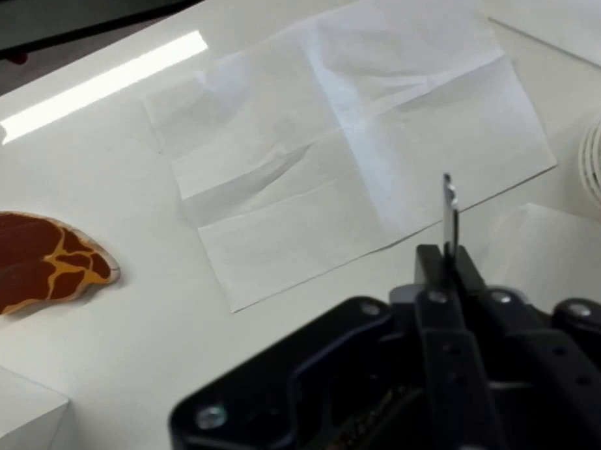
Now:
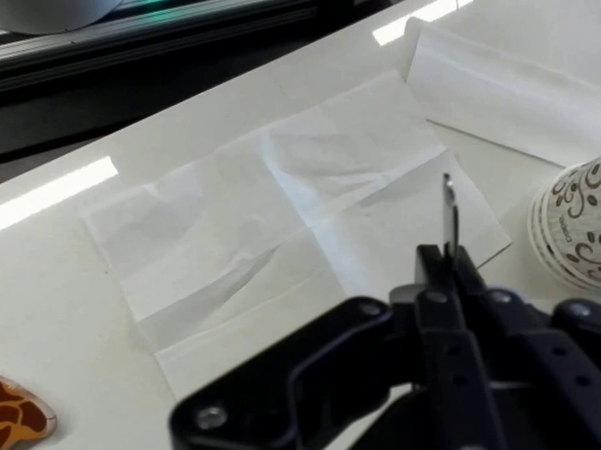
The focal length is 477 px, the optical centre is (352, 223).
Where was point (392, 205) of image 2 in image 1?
[433, 112]
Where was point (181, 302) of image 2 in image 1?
[222, 186]
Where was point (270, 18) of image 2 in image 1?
out of view
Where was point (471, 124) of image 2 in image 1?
[539, 27]
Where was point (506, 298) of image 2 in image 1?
on the gripper
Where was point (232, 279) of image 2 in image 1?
[267, 171]
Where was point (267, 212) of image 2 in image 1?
[305, 109]
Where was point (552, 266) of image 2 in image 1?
[595, 194]
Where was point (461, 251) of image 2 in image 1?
on the gripper
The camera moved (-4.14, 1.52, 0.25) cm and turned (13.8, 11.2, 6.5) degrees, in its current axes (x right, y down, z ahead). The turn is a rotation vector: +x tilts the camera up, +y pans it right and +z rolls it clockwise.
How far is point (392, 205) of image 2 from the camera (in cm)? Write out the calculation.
In image 1: (433, 112)
Lens distortion: small
Without the rotation = (433, 112) rotated by (-13.8, -11.2, -6.5) degrees = (332, 227)
Parallax in x = 332 - 392 = -60 px
Pixels from centre = 332 - 352 = -20 px
Depth = (focal length * move right - pixels from centre * move ahead) / parallax = (477 * (-4.14) - (-20) * 0.25) / (-60) = (-1974.78 - (-5)) / (-60) = -1969.78 / (-60) = 32.8 cm
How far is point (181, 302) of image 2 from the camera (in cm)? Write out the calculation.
In image 1: (222, 186)
Lens distortion: small
Without the rotation = (222, 186) rotated by (-13.8, -11.2, -6.5) degrees = (115, 326)
Parallax in x = 115 - 181 = -66 px
Pixels from centre = 115 - 352 = -237 px
Depth = (focal length * move right - pixels from centre * move ahead) / parallax = (477 * (-4.14) - (-237) * 0.25) / (-66) = (-1974.78 - (-59.25)) / (-66) = -1915.53 / (-66) = 29.0 cm
